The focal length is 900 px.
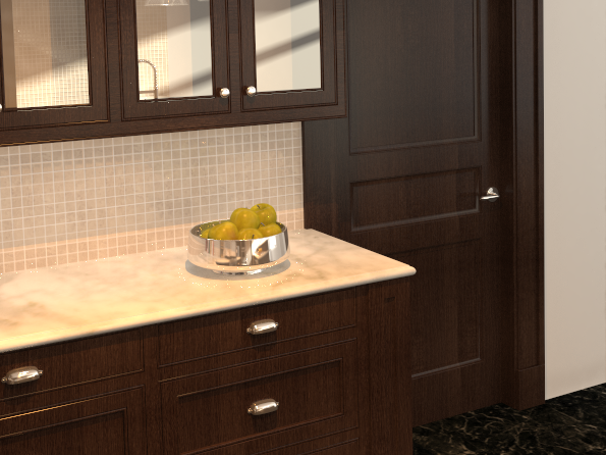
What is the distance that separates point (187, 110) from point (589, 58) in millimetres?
2034

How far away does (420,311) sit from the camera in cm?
378

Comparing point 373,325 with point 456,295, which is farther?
point 456,295

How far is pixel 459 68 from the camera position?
367 cm

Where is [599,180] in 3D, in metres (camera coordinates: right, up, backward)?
(1.31, 0.21, -4.04)

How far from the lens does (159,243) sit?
9.99 ft

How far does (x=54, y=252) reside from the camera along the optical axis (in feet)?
9.42

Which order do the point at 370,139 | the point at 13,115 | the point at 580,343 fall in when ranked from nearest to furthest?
the point at 13,115 < the point at 370,139 < the point at 580,343

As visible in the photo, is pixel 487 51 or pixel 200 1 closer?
pixel 200 1

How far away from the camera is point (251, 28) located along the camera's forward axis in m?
2.74

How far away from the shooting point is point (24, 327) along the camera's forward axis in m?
2.30

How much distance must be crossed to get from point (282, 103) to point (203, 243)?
0.52m

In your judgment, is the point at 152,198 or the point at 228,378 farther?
the point at 152,198

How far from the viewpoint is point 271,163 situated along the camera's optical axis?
320cm

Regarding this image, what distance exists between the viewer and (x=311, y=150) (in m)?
3.25

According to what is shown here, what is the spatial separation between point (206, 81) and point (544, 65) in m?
1.71

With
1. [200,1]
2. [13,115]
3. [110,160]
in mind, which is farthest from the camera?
[110,160]

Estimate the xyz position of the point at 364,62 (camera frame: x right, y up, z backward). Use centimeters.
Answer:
(24, 63, -343)

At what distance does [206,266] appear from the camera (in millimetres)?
2680

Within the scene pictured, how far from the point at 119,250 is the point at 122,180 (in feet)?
0.76

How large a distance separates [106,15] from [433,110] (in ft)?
5.18

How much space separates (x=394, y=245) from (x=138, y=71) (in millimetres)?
1448

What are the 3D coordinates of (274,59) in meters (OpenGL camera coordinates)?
(-0.09, 0.53, -2.80)
